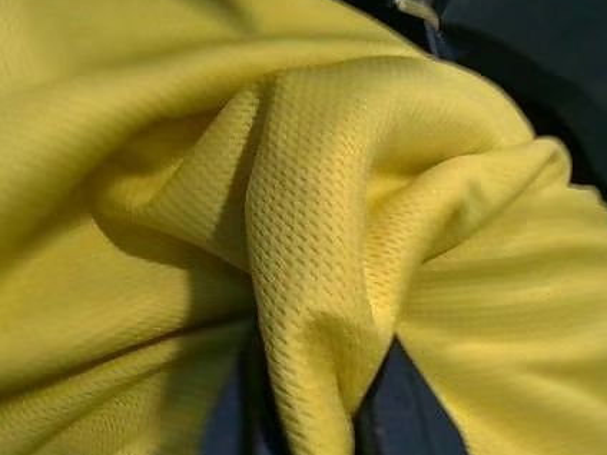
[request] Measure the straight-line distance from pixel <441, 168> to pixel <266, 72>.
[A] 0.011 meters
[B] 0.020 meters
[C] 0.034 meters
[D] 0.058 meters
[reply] [C]
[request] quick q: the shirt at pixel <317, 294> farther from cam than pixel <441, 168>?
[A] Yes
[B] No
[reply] [B]
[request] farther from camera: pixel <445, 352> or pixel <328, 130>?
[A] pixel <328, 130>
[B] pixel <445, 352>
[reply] [B]
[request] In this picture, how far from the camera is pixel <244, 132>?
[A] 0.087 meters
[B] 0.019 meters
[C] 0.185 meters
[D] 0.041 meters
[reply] [A]
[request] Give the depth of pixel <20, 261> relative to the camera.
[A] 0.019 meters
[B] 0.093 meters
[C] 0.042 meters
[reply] [B]
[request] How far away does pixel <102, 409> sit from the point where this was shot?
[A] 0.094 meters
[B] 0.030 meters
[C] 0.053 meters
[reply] [A]
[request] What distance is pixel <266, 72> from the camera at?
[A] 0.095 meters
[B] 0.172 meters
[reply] [A]
